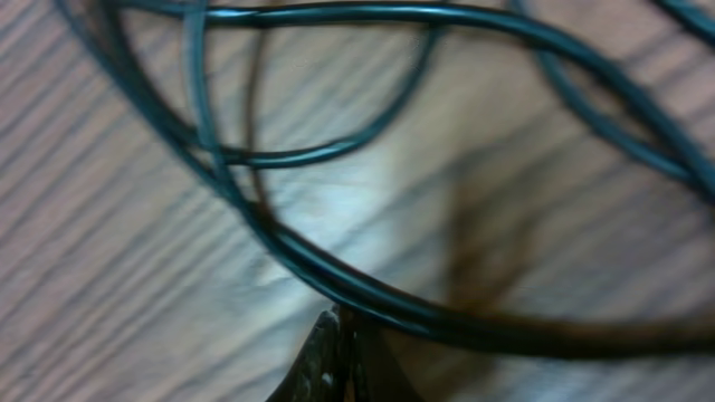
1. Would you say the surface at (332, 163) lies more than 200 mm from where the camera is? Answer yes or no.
No.
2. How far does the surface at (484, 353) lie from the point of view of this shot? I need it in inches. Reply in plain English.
The depth of the surface at (484, 353) is 3.7 in.
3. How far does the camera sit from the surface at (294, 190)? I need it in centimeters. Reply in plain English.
The estimated depth of the surface at (294, 190) from the camera is 10.4 cm.
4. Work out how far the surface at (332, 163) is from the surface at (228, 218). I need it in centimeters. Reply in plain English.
The 3D distance between the surface at (332, 163) and the surface at (228, 218) comes to 3.5 cm.
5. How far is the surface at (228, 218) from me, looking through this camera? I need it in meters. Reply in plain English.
The estimated depth of the surface at (228, 218) from the camera is 0.107 m.
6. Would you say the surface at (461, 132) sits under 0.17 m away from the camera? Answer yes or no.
Yes.
